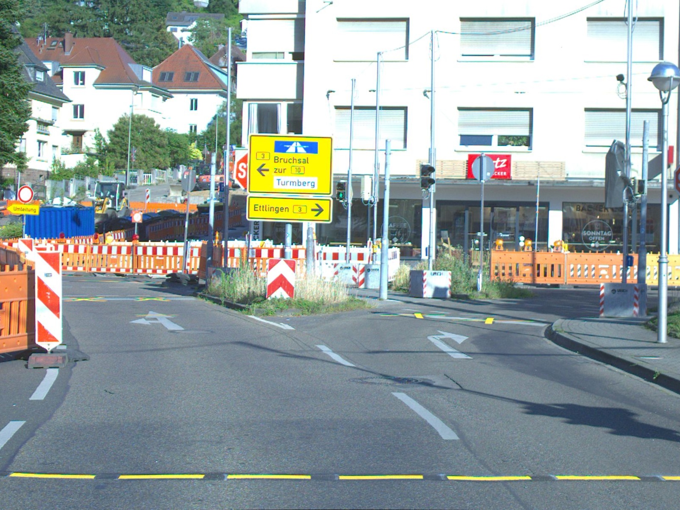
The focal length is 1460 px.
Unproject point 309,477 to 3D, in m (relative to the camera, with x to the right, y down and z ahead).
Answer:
(-0.19, 1.38, 9.07)

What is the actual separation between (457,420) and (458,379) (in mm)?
3533

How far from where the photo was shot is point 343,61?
49.6m

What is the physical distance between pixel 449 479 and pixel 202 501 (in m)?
1.71

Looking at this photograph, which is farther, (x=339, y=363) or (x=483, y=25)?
(x=483, y=25)

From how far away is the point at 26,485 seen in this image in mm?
8667

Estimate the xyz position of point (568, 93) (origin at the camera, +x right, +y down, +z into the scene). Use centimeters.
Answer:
(755, -531, 4821)

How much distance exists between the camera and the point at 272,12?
167 feet

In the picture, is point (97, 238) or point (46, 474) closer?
point (46, 474)

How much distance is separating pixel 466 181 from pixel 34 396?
115 feet

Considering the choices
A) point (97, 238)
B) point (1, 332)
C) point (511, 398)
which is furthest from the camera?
point (97, 238)

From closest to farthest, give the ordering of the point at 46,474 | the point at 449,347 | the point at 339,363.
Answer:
the point at 46,474 → the point at 339,363 → the point at 449,347

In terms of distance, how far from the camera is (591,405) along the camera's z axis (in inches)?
519

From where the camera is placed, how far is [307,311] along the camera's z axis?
87.0ft

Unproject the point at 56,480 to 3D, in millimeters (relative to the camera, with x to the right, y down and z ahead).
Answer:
(-1741, 1372, 8940)

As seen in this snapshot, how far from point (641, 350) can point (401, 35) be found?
105 feet

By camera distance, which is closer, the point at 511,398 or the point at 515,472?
the point at 515,472

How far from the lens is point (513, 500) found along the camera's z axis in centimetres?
846

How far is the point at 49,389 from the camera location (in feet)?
45.4

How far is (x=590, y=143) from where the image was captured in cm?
4806

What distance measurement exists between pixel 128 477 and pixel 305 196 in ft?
66.1

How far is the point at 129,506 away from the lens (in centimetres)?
805

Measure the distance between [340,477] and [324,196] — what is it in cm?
2012
